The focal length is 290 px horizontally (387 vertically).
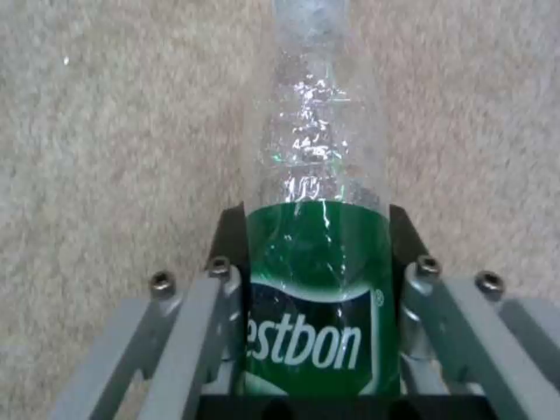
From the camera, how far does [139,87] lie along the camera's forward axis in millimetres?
153

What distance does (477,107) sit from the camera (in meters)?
0.172

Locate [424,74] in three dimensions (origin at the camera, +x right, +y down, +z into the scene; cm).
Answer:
(8.9, -6.3, 17.3)

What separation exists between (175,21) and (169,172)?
0.070 m

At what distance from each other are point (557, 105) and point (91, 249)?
0.275 meters

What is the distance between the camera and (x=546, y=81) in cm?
18.0

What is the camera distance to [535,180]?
0.165 m

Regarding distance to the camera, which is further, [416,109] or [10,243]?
[416,109]

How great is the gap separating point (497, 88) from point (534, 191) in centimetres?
5.2

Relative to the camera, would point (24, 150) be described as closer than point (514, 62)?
Yes

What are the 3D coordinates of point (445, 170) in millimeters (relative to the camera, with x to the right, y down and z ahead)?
(94, -18, 161)

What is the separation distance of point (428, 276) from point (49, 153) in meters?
0.176

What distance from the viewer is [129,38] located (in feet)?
0.520

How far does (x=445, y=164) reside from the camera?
0.162 m

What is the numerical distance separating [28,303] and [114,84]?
3.54 inches

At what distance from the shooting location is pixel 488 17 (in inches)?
7.33

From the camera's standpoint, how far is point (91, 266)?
13.3 cm

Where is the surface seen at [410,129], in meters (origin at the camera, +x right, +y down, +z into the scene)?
(0.076, -0.036, 0.164)

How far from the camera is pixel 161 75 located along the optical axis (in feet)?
0.511

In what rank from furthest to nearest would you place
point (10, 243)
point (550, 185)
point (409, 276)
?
point (550, 185), point (10, 243), point (409, 276)

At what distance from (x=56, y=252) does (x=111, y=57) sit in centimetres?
8.3

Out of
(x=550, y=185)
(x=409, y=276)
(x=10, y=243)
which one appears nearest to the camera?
(x=409, y=276)
